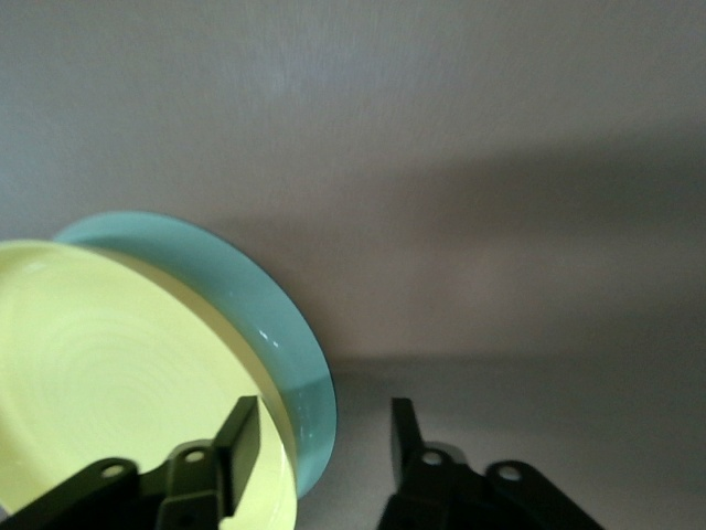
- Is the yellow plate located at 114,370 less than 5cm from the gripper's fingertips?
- no
